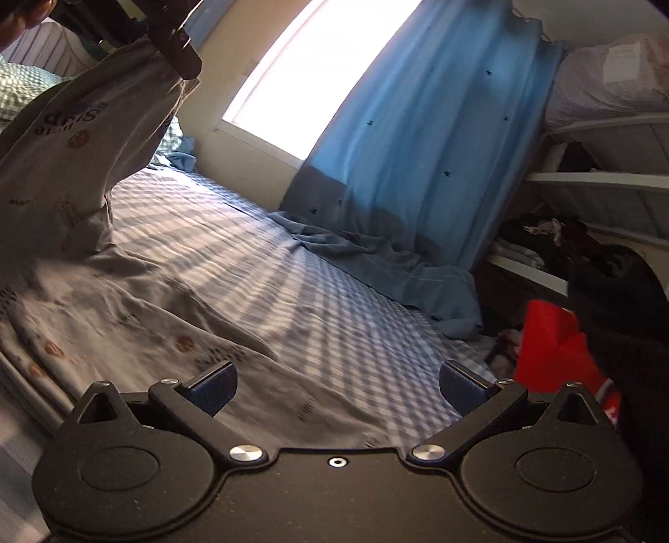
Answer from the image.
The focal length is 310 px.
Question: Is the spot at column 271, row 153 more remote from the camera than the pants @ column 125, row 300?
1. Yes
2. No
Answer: 1

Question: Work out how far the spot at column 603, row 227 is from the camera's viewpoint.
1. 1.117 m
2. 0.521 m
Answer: 1

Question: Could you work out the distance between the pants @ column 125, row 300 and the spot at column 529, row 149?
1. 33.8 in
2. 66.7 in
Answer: 2

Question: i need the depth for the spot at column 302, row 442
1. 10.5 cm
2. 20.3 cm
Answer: 2

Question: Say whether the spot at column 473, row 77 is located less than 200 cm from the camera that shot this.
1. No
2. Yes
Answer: 2

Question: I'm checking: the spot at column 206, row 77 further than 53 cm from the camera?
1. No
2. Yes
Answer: 2

